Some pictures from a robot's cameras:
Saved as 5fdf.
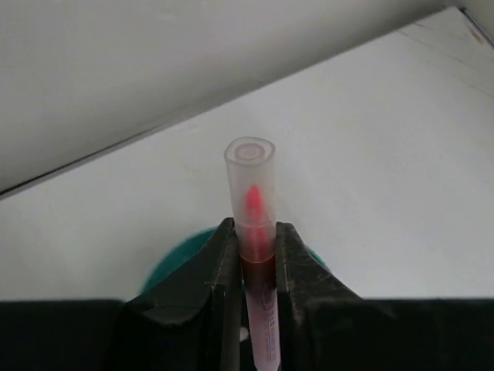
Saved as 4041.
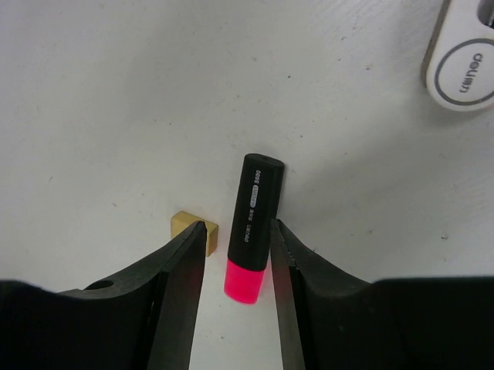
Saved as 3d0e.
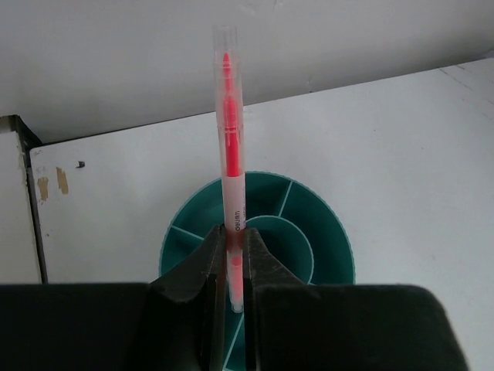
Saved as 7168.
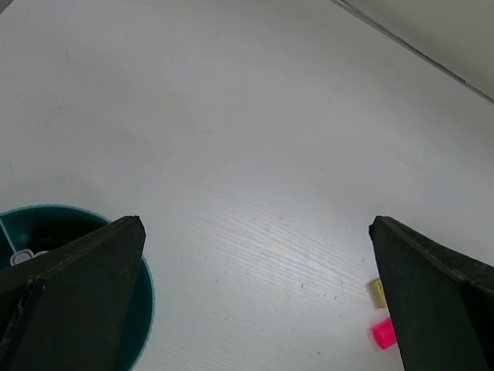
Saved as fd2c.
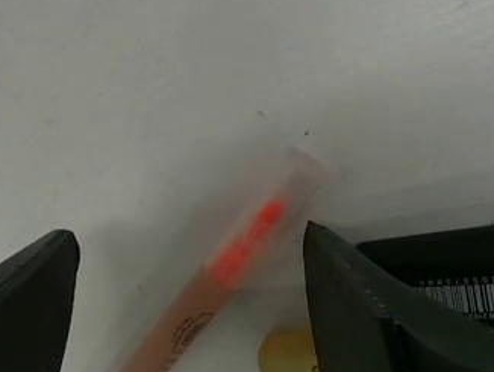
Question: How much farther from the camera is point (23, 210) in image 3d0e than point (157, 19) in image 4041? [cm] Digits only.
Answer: 12.0

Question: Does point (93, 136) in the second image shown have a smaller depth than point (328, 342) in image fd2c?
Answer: no

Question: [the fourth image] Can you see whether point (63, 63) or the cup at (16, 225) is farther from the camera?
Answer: point (63, 63)

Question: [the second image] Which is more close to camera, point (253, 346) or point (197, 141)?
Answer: point (197, 141)

